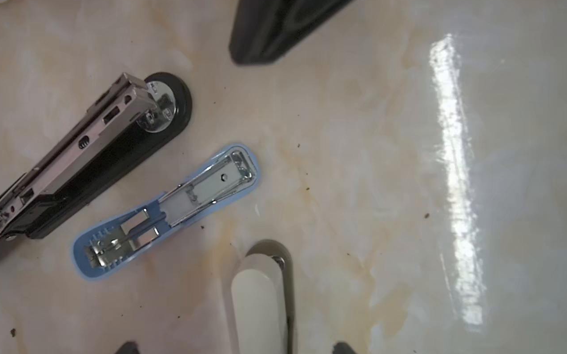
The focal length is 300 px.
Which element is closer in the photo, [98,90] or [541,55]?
[541,55]

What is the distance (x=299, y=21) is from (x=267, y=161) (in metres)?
0.11

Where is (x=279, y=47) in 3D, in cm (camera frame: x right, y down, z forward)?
(-0.2, -2.8, 7.1)

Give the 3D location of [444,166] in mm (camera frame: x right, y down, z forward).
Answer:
(76, -4, 162)

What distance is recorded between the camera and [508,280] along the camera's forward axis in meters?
0.16

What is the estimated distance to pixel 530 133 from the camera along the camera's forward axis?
0.520ft

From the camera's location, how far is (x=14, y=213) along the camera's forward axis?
164mm

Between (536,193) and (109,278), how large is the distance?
24.2 cm

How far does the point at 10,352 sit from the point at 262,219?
228 millimetres

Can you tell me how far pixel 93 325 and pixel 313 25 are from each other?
0.736 ft

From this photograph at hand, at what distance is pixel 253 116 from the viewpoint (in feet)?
0.57

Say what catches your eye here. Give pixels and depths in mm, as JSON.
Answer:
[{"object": "cream stapler", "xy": [256, 310], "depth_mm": 136}]

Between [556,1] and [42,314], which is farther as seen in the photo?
[42,314]

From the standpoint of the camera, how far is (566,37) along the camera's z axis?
15.7cm

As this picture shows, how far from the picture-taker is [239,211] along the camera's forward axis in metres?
0.17

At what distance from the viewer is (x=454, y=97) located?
6.36 inches

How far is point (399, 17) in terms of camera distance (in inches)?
6.44
